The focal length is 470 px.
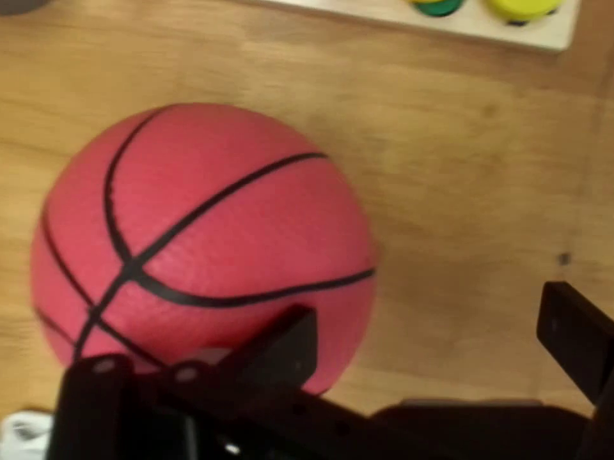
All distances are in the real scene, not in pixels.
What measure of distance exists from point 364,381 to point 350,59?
0.158 metres

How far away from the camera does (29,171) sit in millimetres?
232

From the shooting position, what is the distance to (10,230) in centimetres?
23.9

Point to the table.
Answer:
(473,192)

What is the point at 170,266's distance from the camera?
0.407ft

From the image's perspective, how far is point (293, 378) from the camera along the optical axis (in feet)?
0.309

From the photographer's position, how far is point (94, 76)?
0.723 ft

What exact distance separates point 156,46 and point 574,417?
0.693ft

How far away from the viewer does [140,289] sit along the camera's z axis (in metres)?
0.124

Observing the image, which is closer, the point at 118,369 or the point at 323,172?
the point at 118,369

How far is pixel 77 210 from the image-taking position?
132 millimetres

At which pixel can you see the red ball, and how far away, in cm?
(205, 211), 12.6 cm

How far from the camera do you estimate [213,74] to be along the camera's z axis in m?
0.216

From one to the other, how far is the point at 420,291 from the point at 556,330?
8.6cm

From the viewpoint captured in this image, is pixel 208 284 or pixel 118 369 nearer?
pixel 118 369

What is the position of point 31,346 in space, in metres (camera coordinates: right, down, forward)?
(-0.143, 0.061, 0.251)

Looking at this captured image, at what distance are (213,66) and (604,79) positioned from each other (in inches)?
6.88

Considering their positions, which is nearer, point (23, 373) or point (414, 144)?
point (414, 144)

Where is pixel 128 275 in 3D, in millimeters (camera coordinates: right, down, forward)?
(-46, 12, 125)
